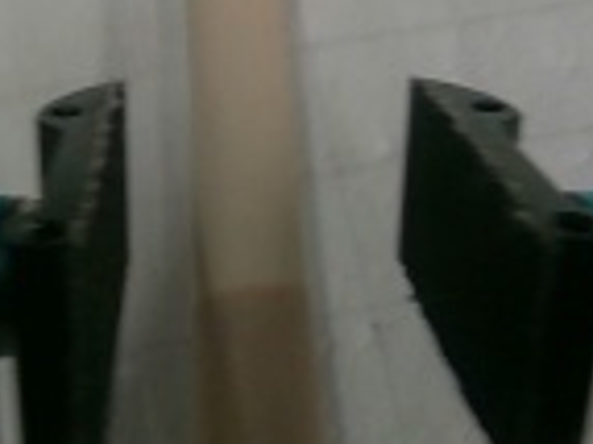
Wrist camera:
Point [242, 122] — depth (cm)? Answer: 12.1 cm
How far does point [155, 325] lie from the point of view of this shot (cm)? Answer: 10.9 cm
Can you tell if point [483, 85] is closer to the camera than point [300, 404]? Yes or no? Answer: no
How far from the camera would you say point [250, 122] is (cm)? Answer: 12.2 cm
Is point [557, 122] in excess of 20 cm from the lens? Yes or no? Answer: no
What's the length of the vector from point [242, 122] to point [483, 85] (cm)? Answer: 3.7 cm
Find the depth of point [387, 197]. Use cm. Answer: 12.8 cm
